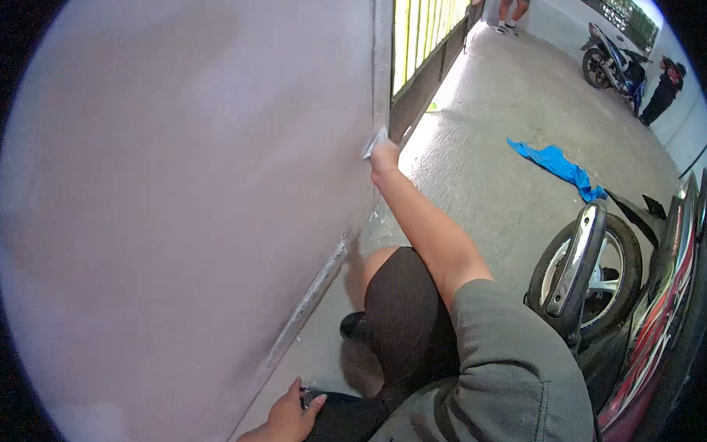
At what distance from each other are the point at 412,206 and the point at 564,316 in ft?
1.628

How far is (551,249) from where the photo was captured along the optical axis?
69.5 centimetres

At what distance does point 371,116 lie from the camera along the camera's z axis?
477 millimetres

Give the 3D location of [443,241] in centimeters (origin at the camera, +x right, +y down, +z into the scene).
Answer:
(14.3, 3.3, 36.2)

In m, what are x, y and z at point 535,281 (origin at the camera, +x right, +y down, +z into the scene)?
(0.691, 0.231, 0.689)

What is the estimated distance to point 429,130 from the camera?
1.034 meters

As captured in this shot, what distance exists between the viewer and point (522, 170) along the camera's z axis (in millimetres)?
923

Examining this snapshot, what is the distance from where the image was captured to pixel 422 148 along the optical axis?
3.301 feet

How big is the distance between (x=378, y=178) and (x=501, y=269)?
0.672 m

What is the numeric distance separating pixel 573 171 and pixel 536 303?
84.1cm

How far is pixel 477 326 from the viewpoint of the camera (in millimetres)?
214

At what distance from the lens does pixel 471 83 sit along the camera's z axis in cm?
120.7

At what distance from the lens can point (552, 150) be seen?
3.180 ft

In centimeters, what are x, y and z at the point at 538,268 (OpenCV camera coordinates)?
(72.3, 18.7, 71.2)

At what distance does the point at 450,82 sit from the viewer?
1172 mm

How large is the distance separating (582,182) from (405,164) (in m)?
1.055
